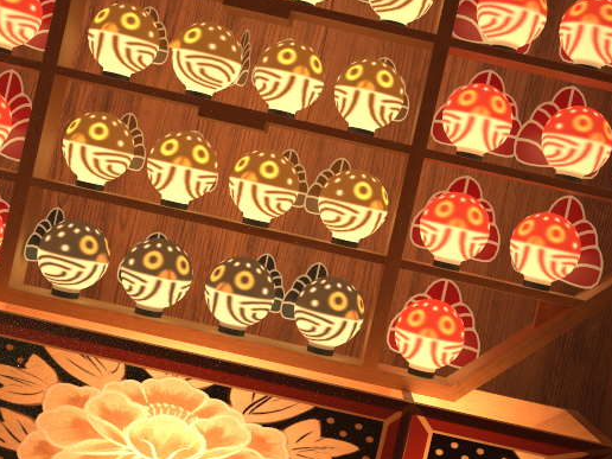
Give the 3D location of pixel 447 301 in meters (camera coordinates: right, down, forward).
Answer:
(0.29, 0.15, 2.15)

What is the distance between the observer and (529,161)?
2.12 metres

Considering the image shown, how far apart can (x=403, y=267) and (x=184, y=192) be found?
45 centimetres

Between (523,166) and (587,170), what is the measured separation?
605 millimetres

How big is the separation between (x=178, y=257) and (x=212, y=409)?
0.32m

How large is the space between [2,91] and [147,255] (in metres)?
0.47

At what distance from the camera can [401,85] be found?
2.04 m

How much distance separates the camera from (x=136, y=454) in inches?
75.8

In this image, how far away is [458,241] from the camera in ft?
6.61

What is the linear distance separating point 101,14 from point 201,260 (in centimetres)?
81

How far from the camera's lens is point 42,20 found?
215cm

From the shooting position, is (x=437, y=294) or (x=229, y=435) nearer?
(x=229, y=435)

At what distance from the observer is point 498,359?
6.64 ft

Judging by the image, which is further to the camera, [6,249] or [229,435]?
[6,249]

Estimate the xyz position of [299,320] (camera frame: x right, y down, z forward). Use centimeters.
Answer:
(-1, 18, 206)

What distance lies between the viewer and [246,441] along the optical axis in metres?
1.92

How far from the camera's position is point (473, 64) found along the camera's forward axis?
263 cm

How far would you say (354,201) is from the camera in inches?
79.3

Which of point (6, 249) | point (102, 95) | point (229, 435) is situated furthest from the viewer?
point (102, 95)

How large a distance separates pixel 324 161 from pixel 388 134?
0.18 metres

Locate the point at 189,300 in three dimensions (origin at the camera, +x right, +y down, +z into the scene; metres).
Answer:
(-0.29, 0.18, 2.67)

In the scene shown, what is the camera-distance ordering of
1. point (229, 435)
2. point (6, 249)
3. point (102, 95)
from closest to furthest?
point (229, 435), point (6, 249), point (102, 95)
